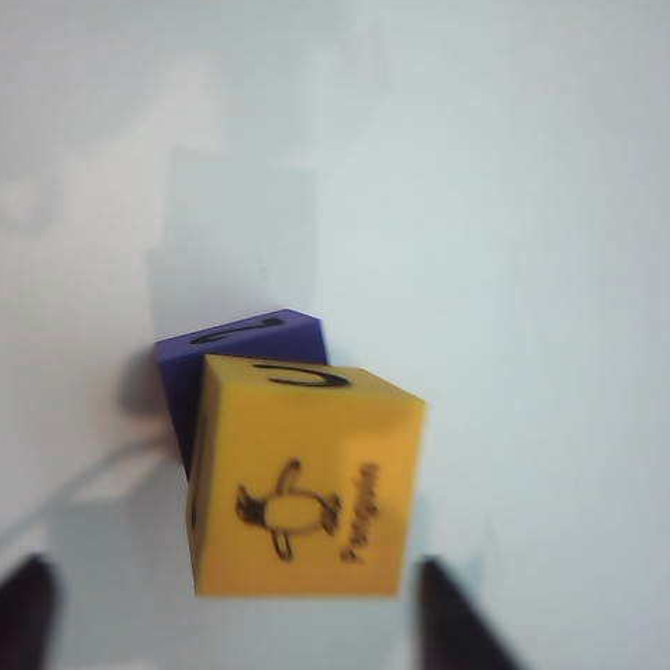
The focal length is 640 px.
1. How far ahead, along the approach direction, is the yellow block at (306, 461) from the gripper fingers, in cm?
Approx. 4.7 cm.
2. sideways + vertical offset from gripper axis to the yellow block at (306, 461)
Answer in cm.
The gripper should go 1.0 cm to the right and 2.0 cm down.
